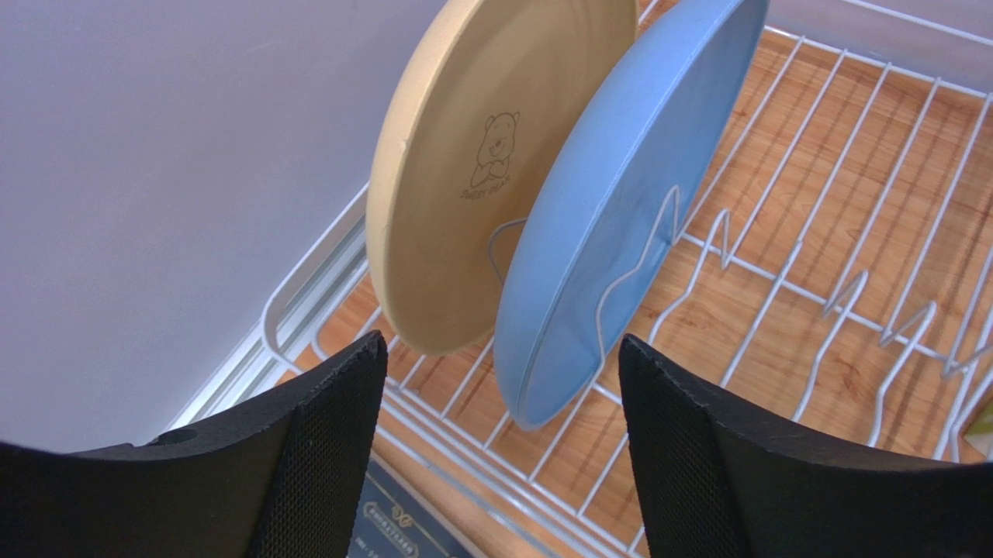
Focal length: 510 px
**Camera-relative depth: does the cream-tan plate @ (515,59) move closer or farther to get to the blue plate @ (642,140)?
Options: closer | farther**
closer

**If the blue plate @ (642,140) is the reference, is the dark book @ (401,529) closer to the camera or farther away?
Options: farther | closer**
farther

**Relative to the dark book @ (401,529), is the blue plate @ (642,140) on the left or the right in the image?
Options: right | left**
right

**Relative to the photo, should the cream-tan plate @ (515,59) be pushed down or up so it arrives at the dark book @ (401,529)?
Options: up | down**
down

